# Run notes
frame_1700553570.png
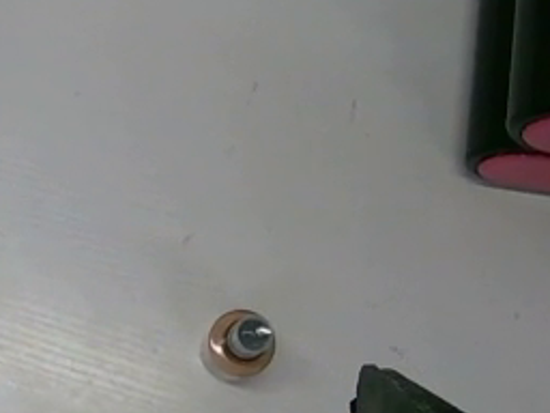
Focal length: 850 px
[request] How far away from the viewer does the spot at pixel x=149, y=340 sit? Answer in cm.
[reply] 49.3
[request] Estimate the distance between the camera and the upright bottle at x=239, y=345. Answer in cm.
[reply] 41.7
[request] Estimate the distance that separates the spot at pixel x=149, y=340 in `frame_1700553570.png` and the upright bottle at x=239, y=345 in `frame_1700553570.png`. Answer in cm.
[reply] 9.5
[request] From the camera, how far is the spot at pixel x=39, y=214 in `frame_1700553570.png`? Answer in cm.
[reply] 50.2
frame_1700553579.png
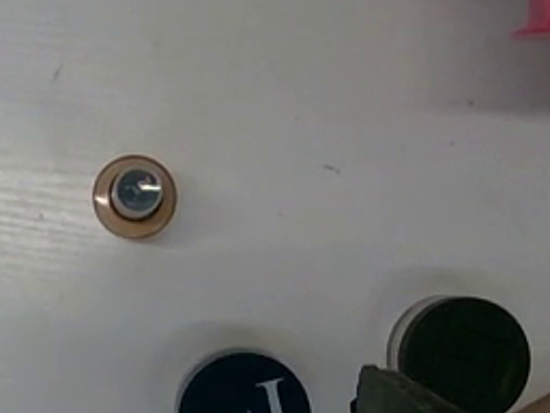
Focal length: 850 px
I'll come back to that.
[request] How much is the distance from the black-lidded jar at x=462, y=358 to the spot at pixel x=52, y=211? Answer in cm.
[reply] 20.8
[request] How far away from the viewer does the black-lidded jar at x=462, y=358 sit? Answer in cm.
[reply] 41.0
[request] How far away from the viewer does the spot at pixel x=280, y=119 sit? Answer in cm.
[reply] 42.6
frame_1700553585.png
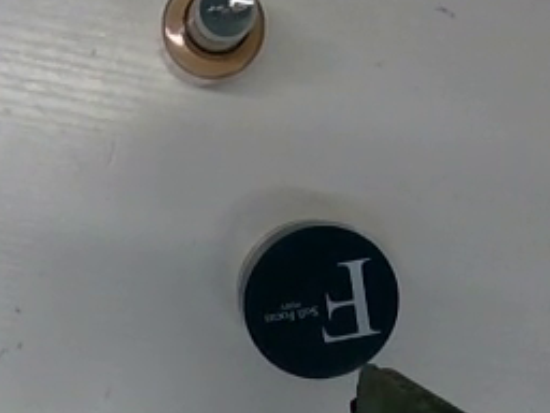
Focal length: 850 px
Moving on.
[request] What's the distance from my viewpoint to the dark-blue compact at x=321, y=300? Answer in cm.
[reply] 34.2
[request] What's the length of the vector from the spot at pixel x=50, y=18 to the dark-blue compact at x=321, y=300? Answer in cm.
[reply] 15.8
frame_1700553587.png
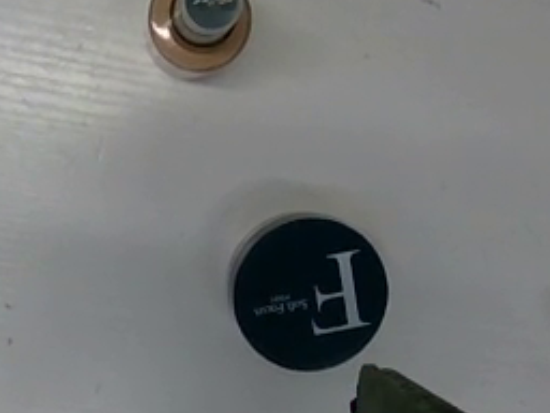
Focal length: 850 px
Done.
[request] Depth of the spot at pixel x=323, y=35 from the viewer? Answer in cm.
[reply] 36.0
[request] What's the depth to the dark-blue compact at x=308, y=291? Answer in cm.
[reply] 34.2
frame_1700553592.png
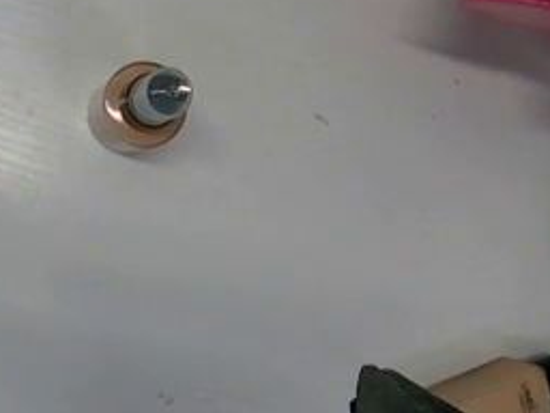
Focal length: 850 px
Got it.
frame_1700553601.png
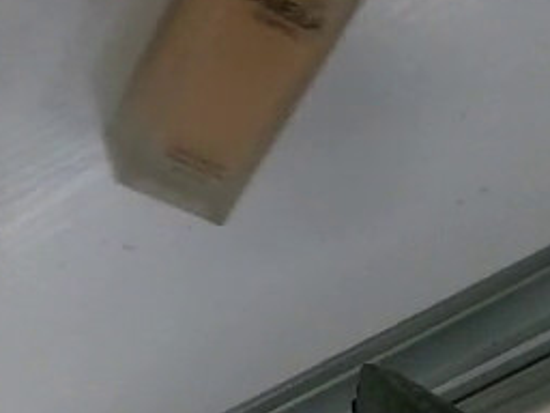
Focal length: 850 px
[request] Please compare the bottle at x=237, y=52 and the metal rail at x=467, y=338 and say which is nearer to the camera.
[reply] bottle
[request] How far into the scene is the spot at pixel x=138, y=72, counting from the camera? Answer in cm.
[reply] 21.2
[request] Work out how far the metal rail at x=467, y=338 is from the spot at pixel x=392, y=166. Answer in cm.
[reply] 8.1
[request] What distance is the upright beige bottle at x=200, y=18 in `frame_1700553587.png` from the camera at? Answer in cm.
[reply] 26.4
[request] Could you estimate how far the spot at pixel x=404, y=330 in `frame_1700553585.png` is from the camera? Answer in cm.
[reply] 37.6
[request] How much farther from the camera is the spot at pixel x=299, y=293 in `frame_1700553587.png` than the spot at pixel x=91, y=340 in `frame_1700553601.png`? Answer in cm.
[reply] 8.5
